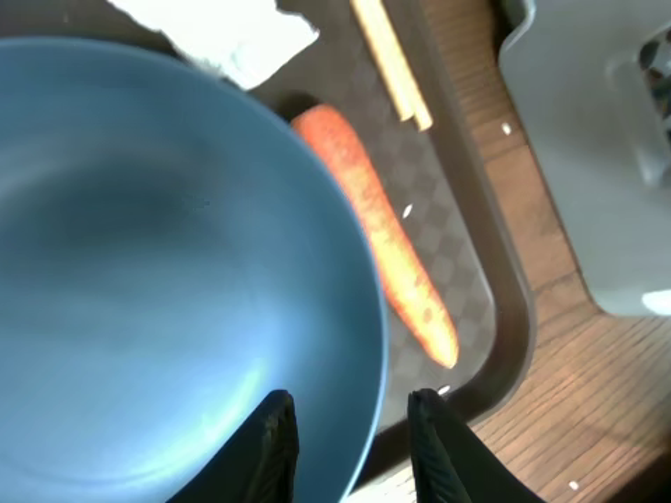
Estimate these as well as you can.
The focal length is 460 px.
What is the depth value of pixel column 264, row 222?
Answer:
I'd say 191 mm.
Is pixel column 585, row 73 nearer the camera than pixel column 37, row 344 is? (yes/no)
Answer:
No
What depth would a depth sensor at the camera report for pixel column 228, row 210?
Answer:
It's about 194 mm away.
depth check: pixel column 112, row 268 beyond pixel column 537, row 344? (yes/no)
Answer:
No
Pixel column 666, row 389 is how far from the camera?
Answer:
269 mm.
